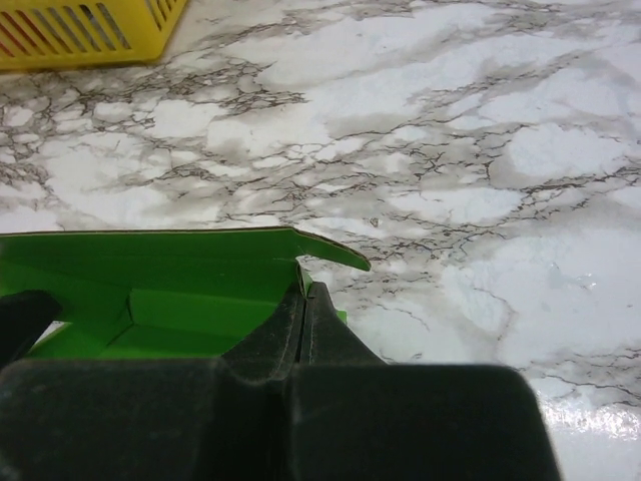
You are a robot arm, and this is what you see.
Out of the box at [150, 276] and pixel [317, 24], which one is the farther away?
pixel [317, 24]
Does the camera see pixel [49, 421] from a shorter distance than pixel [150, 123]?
yes
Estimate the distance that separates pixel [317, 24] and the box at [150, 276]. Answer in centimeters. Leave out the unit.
26.9
